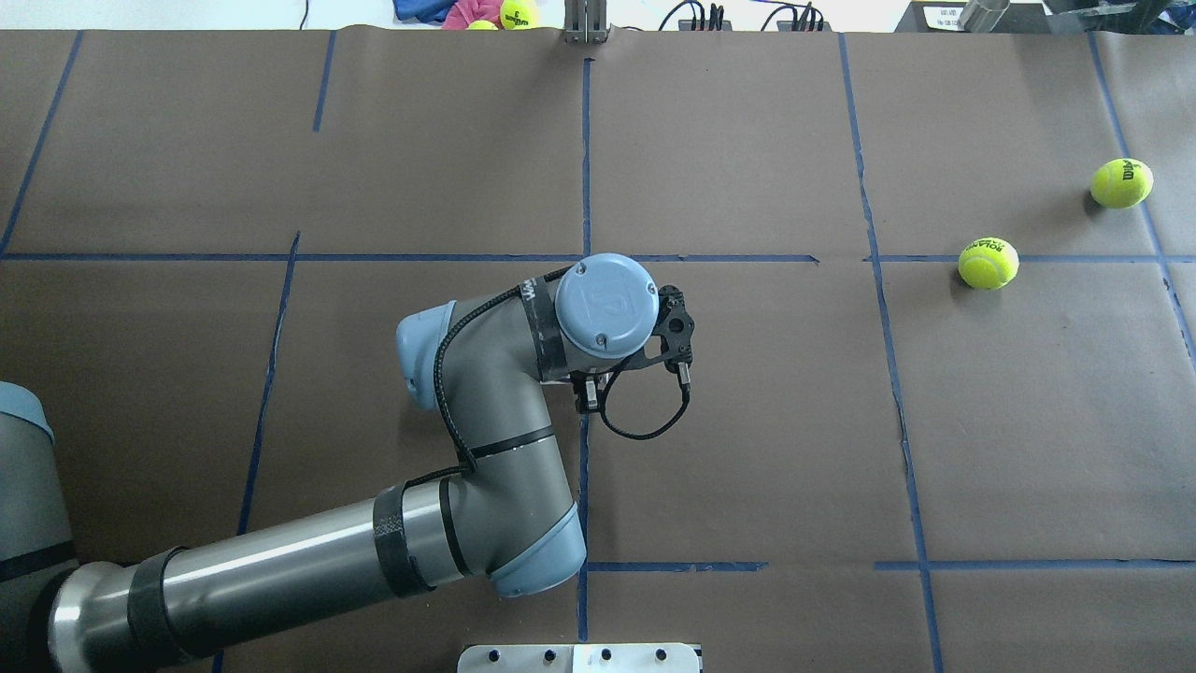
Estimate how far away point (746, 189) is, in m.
0.940
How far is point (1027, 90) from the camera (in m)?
1.004
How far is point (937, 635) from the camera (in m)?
0.733
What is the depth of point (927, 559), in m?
0.762
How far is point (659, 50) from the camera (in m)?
1.028
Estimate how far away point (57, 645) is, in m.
0.435
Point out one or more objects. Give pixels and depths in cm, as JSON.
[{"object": "Roland Garros tennis ball", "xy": [985, 263], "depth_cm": 83.6}, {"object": "Wilson yellow tennis ball", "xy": [1118, 182], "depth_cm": 89.0}, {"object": "blue cloth", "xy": [407, 11], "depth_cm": 117.4}, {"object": "spare yellow tennis ball", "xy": [515, 14], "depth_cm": 112.1}, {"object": "pink cloth", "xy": [464, 12], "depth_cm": 115.8}]
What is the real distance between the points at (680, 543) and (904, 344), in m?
0.392
